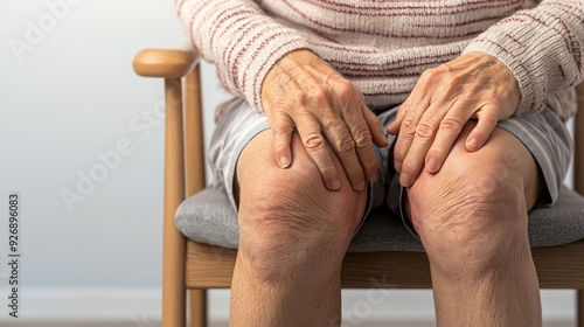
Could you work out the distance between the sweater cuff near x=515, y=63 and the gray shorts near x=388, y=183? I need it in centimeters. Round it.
20 cm
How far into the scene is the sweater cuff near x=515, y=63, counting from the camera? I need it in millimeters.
1565 mm
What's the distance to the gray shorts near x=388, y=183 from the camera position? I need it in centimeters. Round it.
162 cm
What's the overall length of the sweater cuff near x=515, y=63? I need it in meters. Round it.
0.11 m
